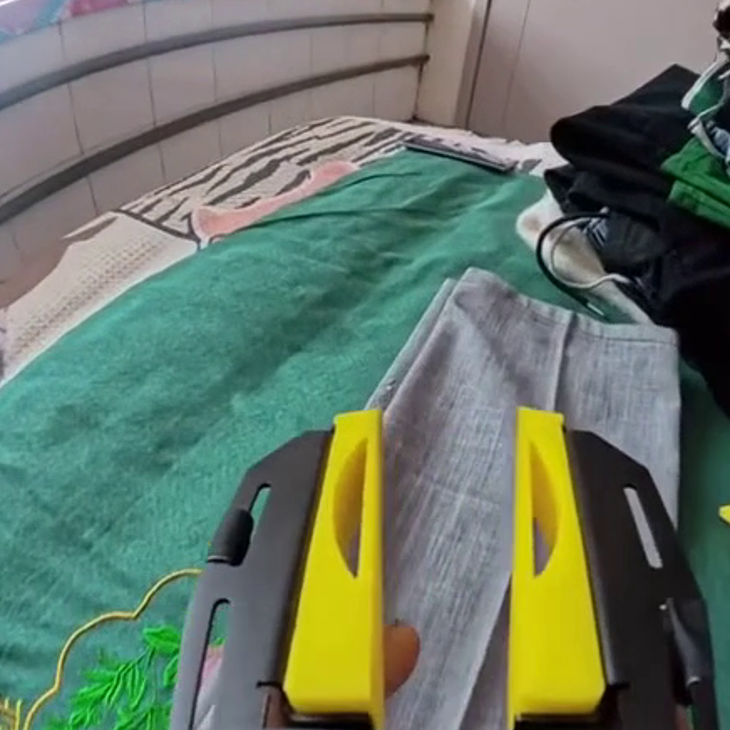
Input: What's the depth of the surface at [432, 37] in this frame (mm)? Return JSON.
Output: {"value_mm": 2295}
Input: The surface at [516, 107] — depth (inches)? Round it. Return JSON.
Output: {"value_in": 89}
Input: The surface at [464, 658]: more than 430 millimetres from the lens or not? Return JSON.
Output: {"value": false}
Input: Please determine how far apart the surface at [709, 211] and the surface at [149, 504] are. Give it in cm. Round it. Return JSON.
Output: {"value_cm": 56}
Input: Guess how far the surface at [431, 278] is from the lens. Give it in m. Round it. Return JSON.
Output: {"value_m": 0.57}
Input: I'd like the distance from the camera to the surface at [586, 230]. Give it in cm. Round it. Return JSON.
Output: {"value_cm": 55}
